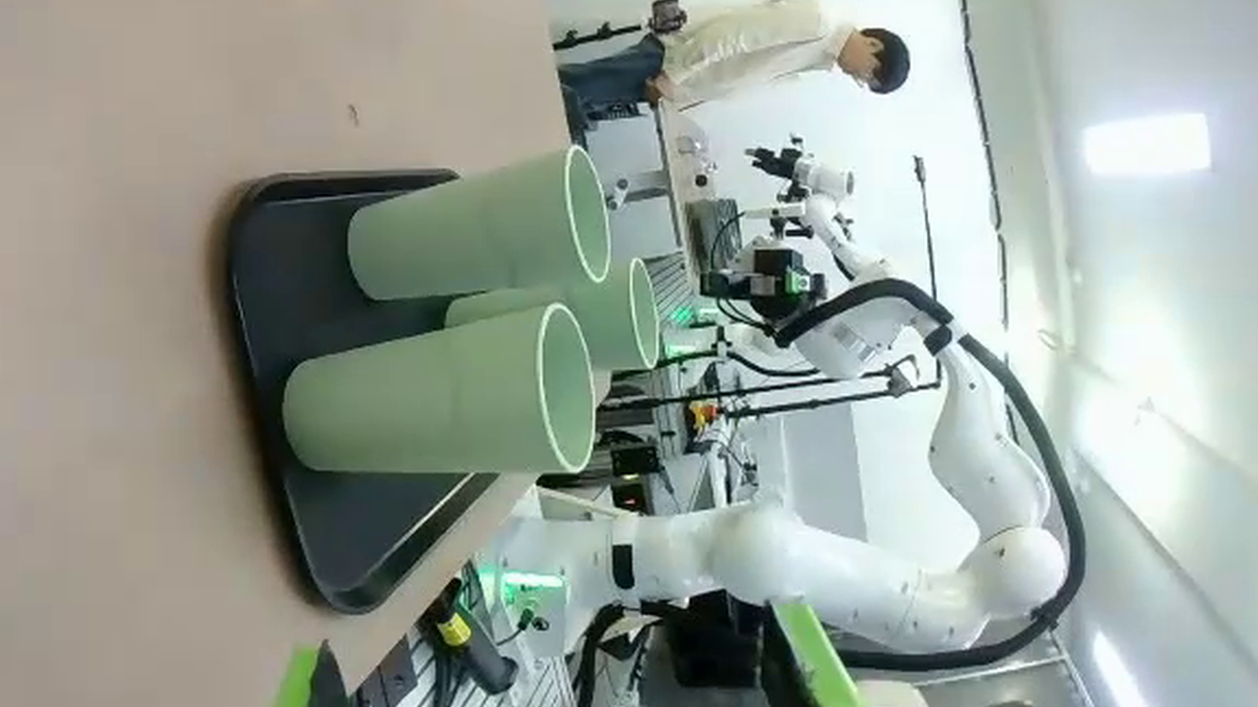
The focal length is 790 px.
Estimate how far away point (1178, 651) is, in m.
2.518
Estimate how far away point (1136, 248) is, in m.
2.923
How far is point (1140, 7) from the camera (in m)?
2.532
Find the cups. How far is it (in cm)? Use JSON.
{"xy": [447, 390], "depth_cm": 37.4}
